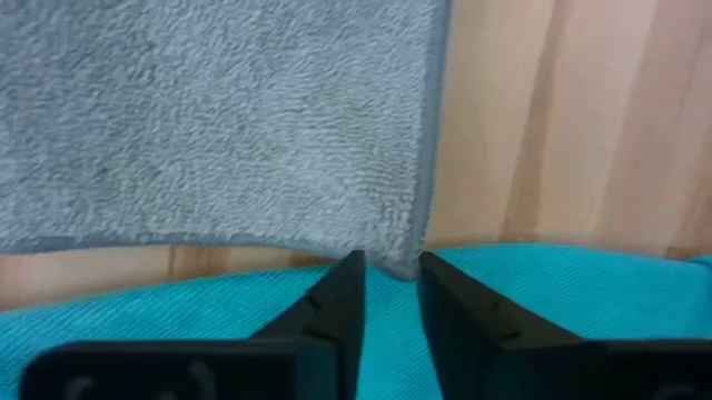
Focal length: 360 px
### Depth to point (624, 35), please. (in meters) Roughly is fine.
0.15 m.

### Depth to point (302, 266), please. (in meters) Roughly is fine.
0.14 m.

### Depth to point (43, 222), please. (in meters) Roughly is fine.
0.12 m.

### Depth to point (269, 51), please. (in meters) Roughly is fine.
0.12 m.

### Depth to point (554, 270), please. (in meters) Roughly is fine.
0.16 m.

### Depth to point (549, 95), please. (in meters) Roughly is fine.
0.15 m.

